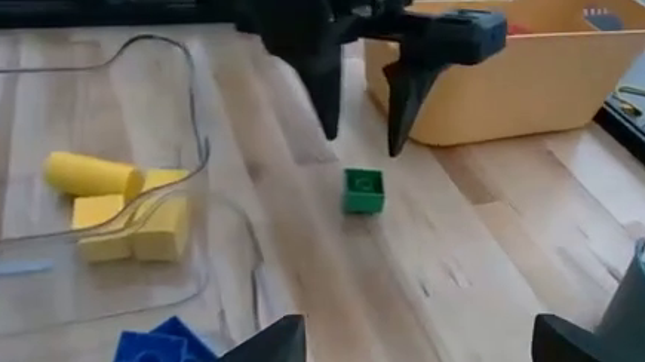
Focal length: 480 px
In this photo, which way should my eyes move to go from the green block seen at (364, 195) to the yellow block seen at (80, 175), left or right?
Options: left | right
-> left
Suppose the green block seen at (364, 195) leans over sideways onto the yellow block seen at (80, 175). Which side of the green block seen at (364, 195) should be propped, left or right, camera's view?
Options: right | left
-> left
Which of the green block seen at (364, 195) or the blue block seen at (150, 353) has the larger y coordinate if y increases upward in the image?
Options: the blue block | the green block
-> the green block
